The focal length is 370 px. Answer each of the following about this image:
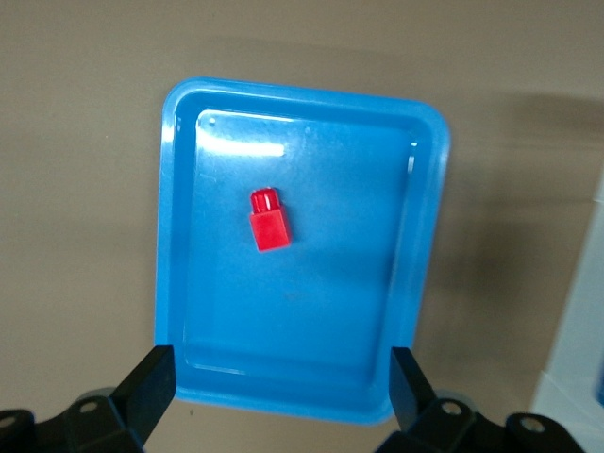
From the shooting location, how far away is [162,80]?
35.8 centimetres

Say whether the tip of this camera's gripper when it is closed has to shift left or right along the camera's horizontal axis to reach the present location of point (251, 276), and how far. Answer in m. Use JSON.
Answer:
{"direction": "left", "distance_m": 0.047}

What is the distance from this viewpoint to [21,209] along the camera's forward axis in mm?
390

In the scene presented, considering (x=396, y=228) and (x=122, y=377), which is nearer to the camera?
(x=396, y=228)

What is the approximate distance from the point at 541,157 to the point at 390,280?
0.630 feet

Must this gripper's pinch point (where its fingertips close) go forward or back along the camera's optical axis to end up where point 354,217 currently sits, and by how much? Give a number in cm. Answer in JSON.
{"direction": "forward", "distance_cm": 21.2}

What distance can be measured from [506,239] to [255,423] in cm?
34.9

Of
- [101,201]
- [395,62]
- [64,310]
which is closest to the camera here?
[395,62]

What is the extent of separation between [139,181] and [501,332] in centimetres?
41.9

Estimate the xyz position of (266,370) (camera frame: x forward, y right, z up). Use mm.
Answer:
(414, -44, -159)

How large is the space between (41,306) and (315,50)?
40.8 cm

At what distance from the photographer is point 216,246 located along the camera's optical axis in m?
0.387

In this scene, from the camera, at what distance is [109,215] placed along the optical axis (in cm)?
38.7

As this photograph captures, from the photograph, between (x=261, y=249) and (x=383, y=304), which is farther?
(x=383, y=304)

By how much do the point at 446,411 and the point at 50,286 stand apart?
445 millimetres

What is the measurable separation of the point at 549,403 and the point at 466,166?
10.48 inches

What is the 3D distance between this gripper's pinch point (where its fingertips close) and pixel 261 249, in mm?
202

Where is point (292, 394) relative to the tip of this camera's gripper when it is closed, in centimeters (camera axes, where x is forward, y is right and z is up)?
(23.7, -0.4, -11.8)

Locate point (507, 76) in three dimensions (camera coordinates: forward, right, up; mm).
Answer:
(344, 192, 146)

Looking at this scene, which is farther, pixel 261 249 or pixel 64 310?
pixel 64 310

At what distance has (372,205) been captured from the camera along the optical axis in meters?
0.372

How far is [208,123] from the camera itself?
1.185 ft

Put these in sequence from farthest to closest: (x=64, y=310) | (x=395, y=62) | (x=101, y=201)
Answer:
(x=64, y=310) > (x=101, y=201) > (x=395, y=62)

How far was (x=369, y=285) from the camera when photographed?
0.389 meters

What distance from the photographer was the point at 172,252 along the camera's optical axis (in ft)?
1.208

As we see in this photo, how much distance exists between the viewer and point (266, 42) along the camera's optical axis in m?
0.347

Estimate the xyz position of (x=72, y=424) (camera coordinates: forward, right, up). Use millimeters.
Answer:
(97, -62, -52)
